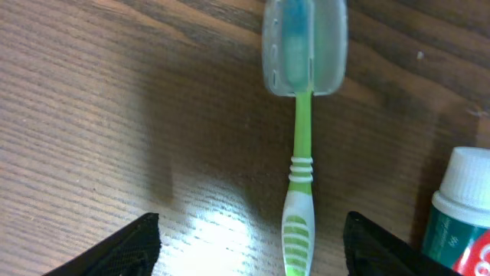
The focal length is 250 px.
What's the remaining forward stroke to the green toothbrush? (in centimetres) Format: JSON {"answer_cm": 2.4}
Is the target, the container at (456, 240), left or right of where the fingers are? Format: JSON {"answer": "right"}
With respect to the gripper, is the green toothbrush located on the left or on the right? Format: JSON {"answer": "right"}
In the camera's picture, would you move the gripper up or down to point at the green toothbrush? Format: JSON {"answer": "up"}
